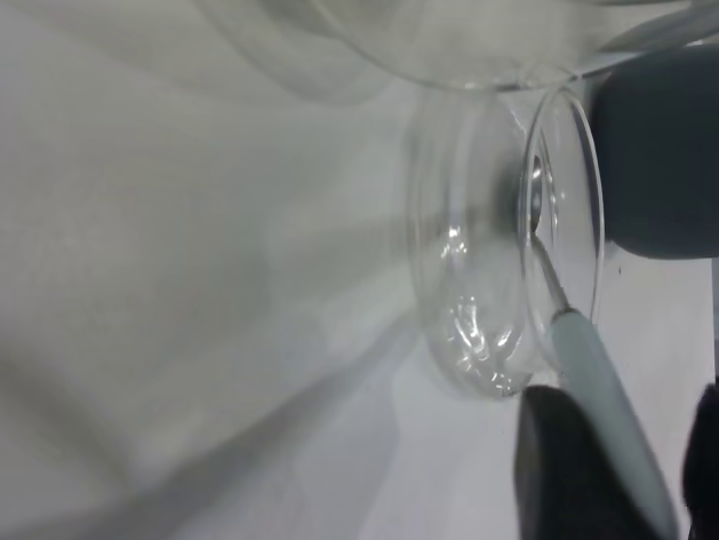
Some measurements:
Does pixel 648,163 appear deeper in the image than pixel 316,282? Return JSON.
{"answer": true}
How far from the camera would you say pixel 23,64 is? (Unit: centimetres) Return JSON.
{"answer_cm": 9.1}
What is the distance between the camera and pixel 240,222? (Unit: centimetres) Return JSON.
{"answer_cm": 12.4}
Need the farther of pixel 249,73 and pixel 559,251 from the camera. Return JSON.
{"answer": "pixel 559,251"}
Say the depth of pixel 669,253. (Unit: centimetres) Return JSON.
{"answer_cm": 31.6}
